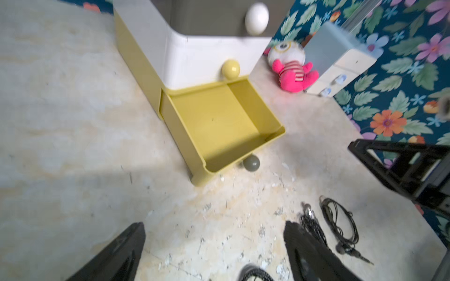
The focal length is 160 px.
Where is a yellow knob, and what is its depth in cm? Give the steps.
Position in the image: (230, 67)
Edges: (222, 69), (239, 69)
Span in pixels = 239 − 222 = 17 px
Real span ≈ 2.7 cm
Depth = focal length × real span / span in pixels = 160 × 2.7 / 17 = 25.4 cm
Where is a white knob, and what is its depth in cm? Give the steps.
Position in the image: (256, 16)
Edges: (245, 19), (268, 19)
Span in pixels = 268 − 245 = 23 px
Real span ≈ 2.8 cm
Depth = focal length × real span / span in pixels = 160 × 2.8 / 23 = 19.5 cm
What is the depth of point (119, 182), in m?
0.21
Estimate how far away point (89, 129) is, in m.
0.23
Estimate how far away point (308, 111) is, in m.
0.53
